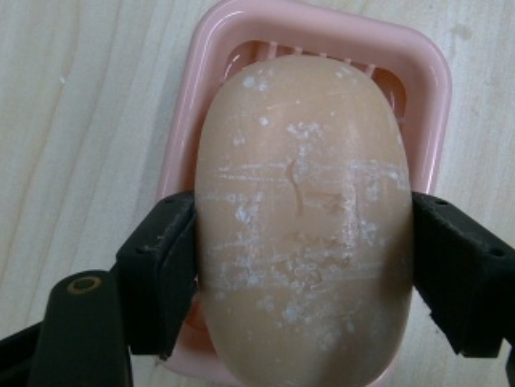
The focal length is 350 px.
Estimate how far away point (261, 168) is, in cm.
7.7
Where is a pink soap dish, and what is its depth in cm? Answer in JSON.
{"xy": [433, 76], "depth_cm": 11.2}
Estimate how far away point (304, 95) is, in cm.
8.0
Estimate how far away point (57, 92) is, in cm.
13.8
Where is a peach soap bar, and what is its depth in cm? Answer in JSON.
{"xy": [303, 218], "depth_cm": 7.5}
